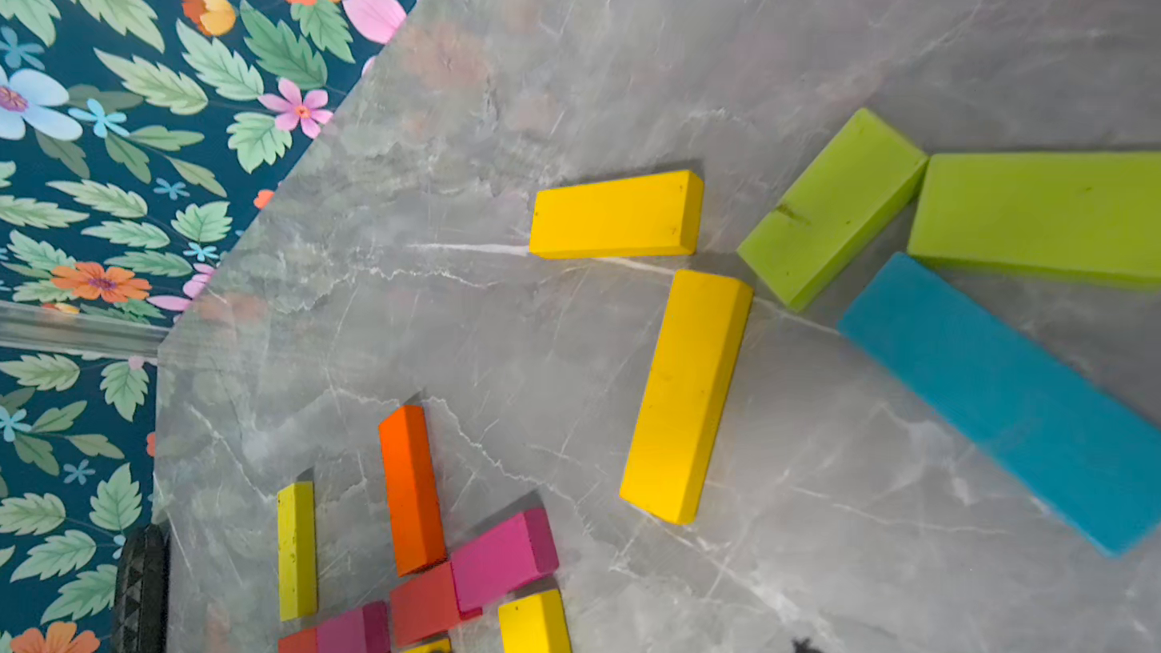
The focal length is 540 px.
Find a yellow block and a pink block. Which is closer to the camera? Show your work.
Yellow block: pixel (696, 343), depth ≈ 20.8 cm
Pink block: pixel (510, 557), depth ≈ 25.6 cm
Depths: 20.8 < 25.6
Closer: yellow block
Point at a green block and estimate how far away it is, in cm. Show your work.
Location: (856, 183)
Edge pixels: (798, 178), (868, 241)
Apparent size = √((868 - 798)² + (241 - 178)²) = 94 px
Actual size ≈ 3.2 cm
Depth = focal length · actual size / apparent size = 540 · 3.2 / 94 = 18.4 cm
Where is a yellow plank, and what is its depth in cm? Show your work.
Location: (627, 217)
Edge pixels: (615, 181), (617, 255)
Apparent size = √((617 - 615)² + (255 - 181)²) = 74 px
Actual size ≈ 3.3 cm
Depth = focal length · actual size / apparent size = 540 · 3.3 / 74 = 24.1 cm
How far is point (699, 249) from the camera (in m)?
0.229
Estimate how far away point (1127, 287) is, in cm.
14.6
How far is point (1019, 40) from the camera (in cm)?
16.8
